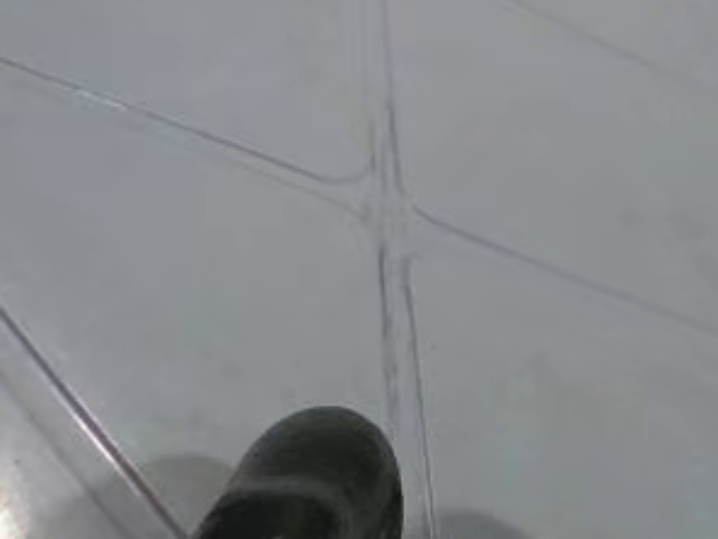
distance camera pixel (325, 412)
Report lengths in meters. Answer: 0.099
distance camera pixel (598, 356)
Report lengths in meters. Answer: 0.170
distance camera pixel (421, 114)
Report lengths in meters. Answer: 0.213
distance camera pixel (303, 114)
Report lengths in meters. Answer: 0.196
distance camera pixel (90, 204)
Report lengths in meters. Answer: 0.156
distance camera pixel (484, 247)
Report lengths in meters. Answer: 0.183
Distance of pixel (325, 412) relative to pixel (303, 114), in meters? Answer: 0.107
